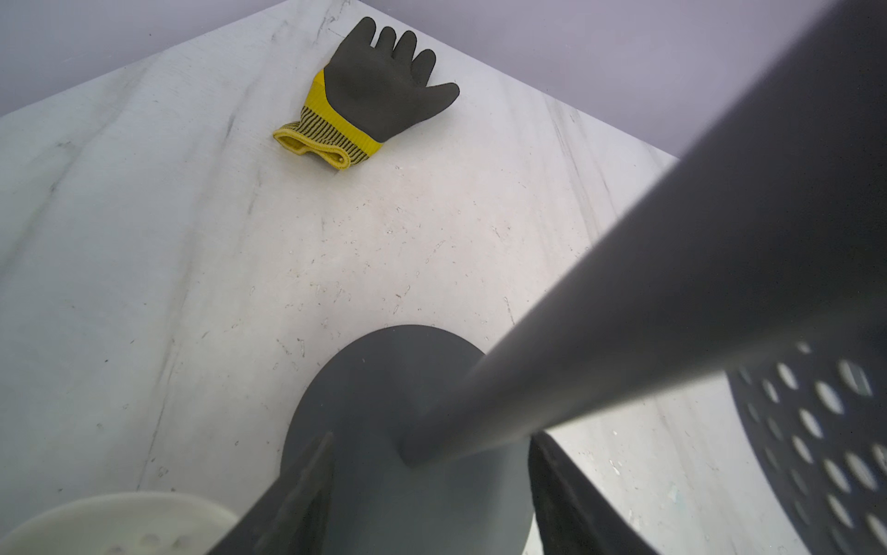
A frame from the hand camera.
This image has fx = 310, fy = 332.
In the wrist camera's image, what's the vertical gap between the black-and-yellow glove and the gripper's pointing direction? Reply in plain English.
In the gripper frame, the vertical correction needed to align with the black-and-yellow glove is 9.5 cm up.
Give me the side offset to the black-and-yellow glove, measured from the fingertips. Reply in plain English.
The left/right gap between the gripper fingers and the black-and-yellow glove measures 6.2 cm left.
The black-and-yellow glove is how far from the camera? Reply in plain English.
From the look of it, the black-and-yellow glove is 29.6 cm from the camera.
